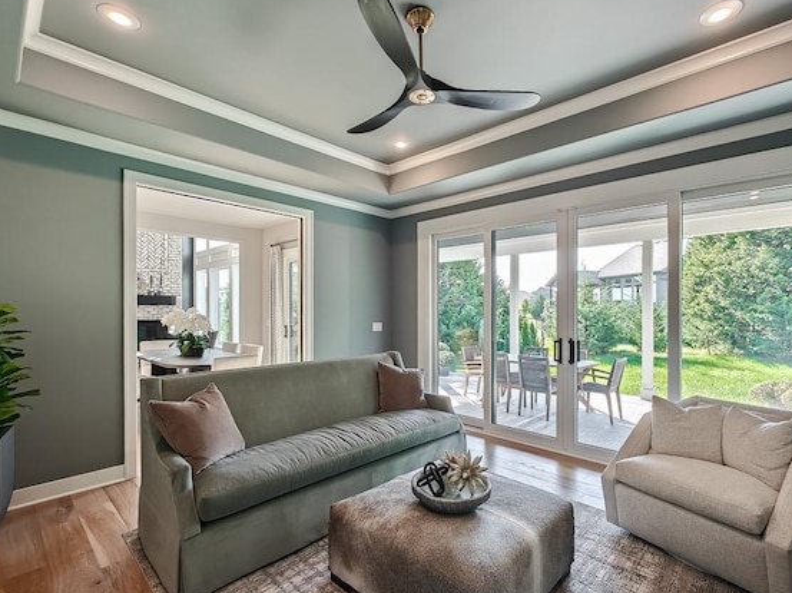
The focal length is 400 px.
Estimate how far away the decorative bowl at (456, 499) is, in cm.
177.4
